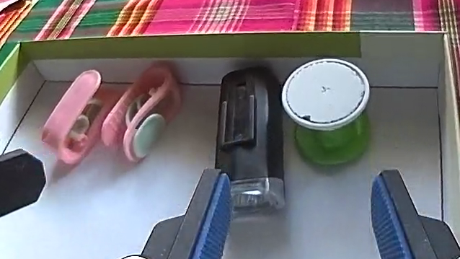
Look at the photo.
* **depth reading for the white lid:** 7 inches
